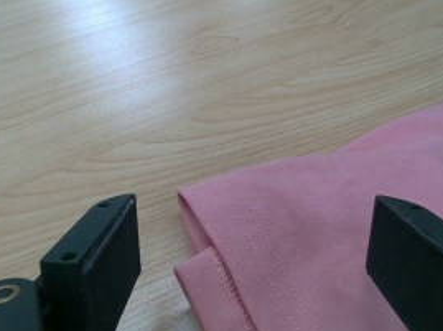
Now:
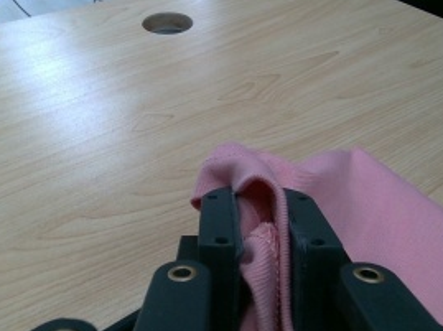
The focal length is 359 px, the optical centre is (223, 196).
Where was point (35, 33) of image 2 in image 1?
out of view
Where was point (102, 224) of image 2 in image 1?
[159, 150]
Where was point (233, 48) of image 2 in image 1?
out of view
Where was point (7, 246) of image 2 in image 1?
[57, 165]
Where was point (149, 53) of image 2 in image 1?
out of view
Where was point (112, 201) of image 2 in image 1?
[170, 126]
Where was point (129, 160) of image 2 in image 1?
[189, 84]
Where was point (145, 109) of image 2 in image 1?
[207, 30]
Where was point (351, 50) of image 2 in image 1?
out of view
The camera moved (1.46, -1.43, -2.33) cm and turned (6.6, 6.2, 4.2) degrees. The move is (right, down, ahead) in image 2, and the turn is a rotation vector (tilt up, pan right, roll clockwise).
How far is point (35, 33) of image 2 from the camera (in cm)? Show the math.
In image 1: out of view, so can't triangulate
Depth by eye ≈ 32.9 cm
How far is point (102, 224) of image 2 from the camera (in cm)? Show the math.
In image 1: (159, 150)
Lens distortion: small
Without the rotation = (159, 150) rotated by (-6.6, -6.2, -4.2) degrees = (117, 197)
Parallax in y = 197 - 224 = -27 px
Pixels from centre = 197 - 196 = 1 px
Depth = (focal length * move down - pixels from centre * move ahead) / parallax = (359 * (-1.43) - 1 * (-2.33)) / (-27) = (-513.37 - (-2.33)) / (-27) = -511.04 / (-27) = 18.9 cm
